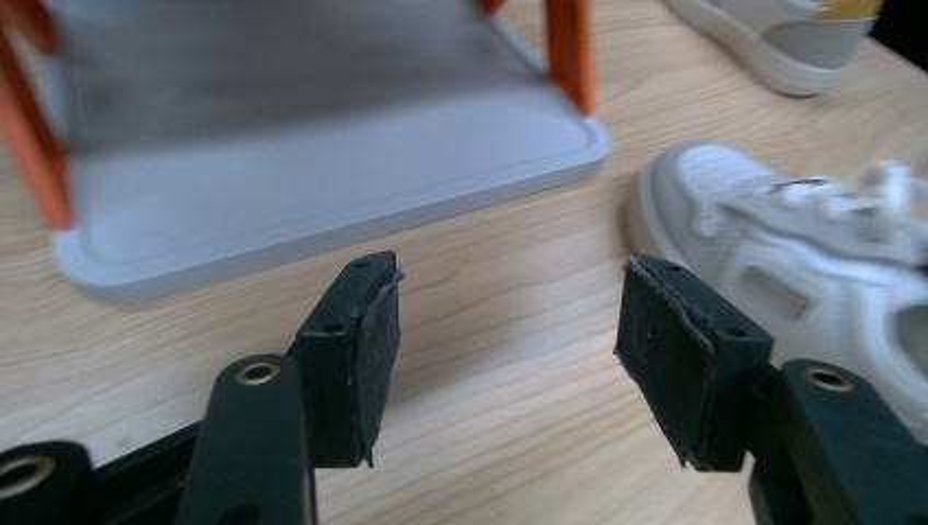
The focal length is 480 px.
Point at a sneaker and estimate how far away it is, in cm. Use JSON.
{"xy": [806, 246], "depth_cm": 15.8}
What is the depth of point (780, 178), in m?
0.185
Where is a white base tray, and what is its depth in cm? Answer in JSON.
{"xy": [285, 127], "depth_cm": 21.7}
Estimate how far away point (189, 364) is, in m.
0.157
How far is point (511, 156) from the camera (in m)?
0.229
